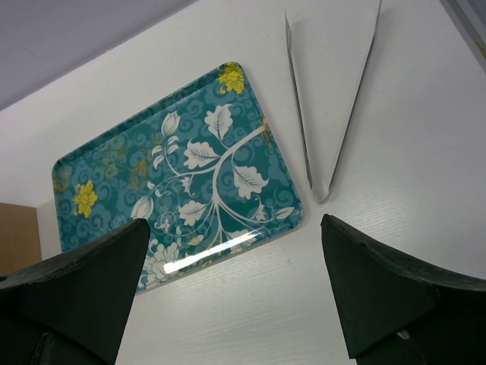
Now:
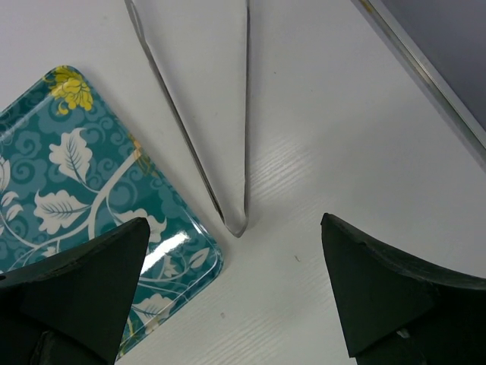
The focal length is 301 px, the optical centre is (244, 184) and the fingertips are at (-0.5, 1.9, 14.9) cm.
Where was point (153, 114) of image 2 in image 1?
[281, 103]
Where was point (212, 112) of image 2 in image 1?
[325, 110]
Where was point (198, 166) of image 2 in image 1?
[303, 145]
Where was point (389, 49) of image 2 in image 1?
out of view
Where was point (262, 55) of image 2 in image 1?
[375, 76]
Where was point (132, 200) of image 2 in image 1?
[249, 159]
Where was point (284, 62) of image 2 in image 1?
[392, 83]
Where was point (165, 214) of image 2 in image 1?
[270, 174]
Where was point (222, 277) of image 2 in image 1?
[299, 232]
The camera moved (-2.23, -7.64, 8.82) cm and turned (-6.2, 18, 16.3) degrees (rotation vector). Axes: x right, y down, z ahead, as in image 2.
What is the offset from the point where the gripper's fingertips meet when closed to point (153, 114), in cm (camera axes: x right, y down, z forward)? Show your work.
Match in image 1: (281, 103)
Lens distortion: small
With the camera's turn undone = (281, 103) rotated by (6.2, -18, -16.3) degrees = (155, 71)
Disparity in y = 71 - 114 = -43 px
Pixels from centre = 71 - 184 = -113 px
Depth = (focal length * move down - pixels from centre * move ahead) / disparity = (301 * (-7.64) - (-113) * 8.82) / (-43) = (-2299.64 - (-996.66)) / (-43) = -1302.98 / (-43) = 30.3 cm
Right of the camera = (x - centre x) * depth / focal length = (153 - 244) * 30.3 / 301 = -9.2 cm
Down from the camera = (y - centre y) * depth / focal length = (114 - 184) * 30.3 / 301 = -7.0 cm
Offset = (right, down, depth) - fingertips = (-9.2, -7.0, 30.3) - (-0.5, 1.9, 14.9) = (-8.7, -8.9, 15.4) cm
Between the fingers? no
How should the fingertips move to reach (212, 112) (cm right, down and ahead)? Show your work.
Match in image 1: (325, 110)
Lens distortion: small
With the camera's turn undone = (325, 110) rotated by (6.2, -18, -16.3) degrees = (202, 70)
Disparity in y = 70 - 112 = -42 px
Pixels from centre = 70 - 184 = -114 px
Depth = (focal length * move down - pixels from centre * move ahead) / disparity = (301 * (-7.64) - (-114) * 8.82) / (-42) = (-2299.64 - (-1005.48)) / (-42) = -1294.16 / (-42) = 30.8 cm
Right of the camera = (x - centre x) * depth / focal length = (212 - 244) * 30.8 / 301 = -3.3 cm
Down from the camera = (y - centre y) * depth / focal length = (112 - 184) * 30.8 / 301 = -7.4 cm
Offset = (right, down, depth) - fingertips = (-3.3, -7.4, 30.8) - (-0.5, 1.9, 14.9) = (-2.8, -9.3, 15.9) cm
Between the fingers? no
